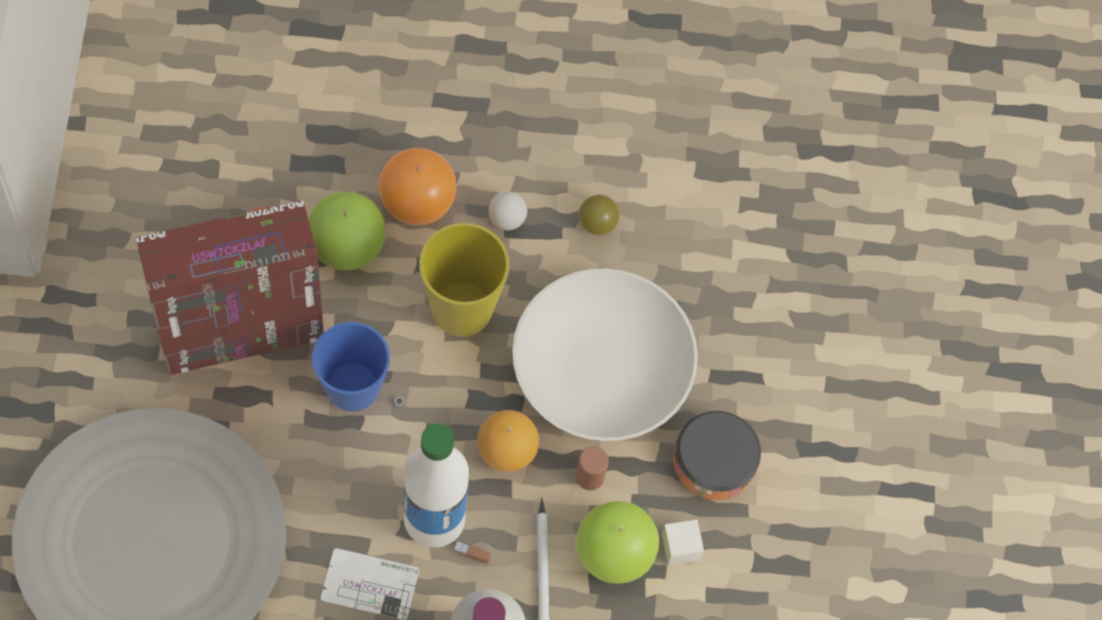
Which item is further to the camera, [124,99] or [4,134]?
[124,99]

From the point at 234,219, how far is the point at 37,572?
396 millimetres

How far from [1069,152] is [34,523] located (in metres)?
1.144

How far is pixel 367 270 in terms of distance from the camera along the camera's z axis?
95.97 inches

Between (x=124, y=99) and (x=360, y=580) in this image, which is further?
(x=124, y=99)

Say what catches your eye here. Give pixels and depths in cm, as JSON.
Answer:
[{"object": "card", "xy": [370, 584], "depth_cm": 230.8}, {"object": "ball", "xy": [508, 210], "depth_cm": 243.1}]

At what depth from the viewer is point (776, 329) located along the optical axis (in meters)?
2.438

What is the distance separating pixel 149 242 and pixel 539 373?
0.426 meters

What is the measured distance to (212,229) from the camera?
2212 millimetres

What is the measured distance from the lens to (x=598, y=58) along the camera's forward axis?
254.9 cm

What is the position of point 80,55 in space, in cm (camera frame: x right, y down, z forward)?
(-49.8, -27.0, 251.5)

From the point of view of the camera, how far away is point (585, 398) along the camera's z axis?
2392 millimetres

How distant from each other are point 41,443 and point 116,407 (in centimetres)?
8.2

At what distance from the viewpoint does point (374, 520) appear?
7.658 ft

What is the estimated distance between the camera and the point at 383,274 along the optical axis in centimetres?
243.7

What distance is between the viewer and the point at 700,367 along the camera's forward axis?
7.930 feet

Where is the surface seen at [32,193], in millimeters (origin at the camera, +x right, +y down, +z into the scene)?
(-511, -115, 2341)
